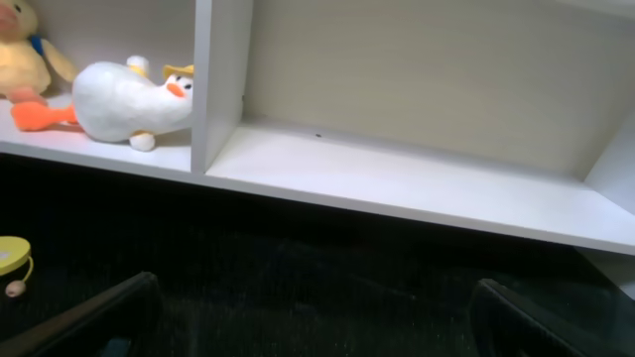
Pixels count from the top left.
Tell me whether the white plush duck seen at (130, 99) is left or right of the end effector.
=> left
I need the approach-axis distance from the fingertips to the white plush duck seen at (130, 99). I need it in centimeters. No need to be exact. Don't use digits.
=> twenty-two centimetres
